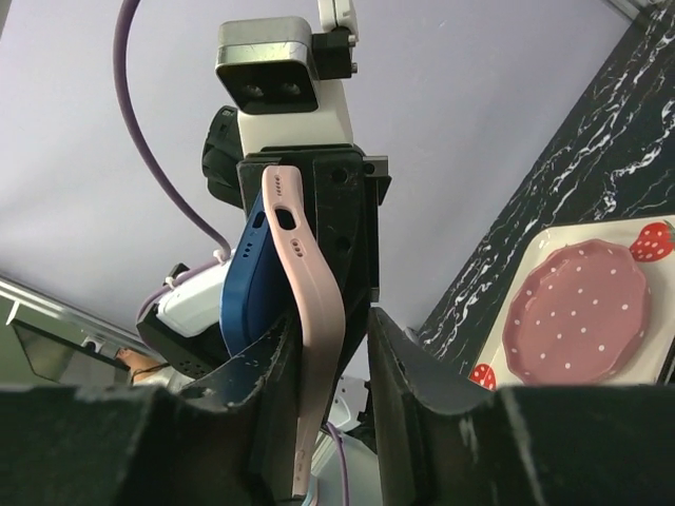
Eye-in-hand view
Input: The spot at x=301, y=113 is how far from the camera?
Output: I'd estimate 20.8 centimeters.
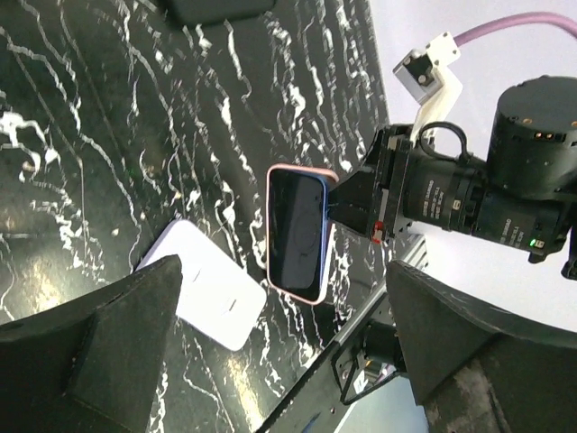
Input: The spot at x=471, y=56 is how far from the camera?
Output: I'd estimate 60.1 centimeters.
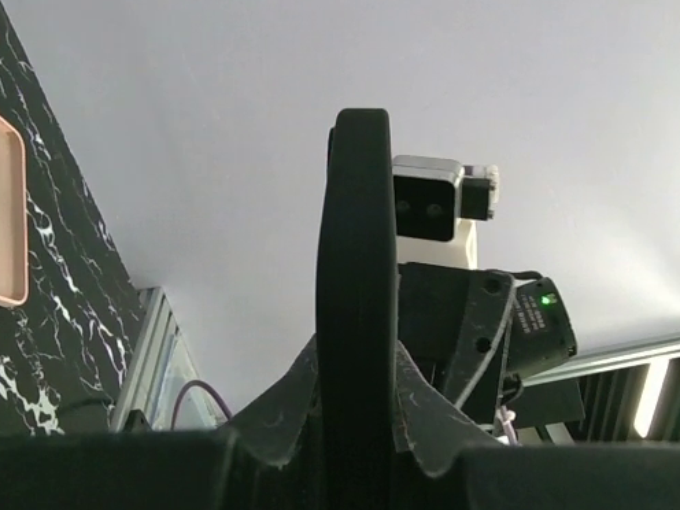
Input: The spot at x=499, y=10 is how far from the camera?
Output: I'd estimate 60.2 centimeters.
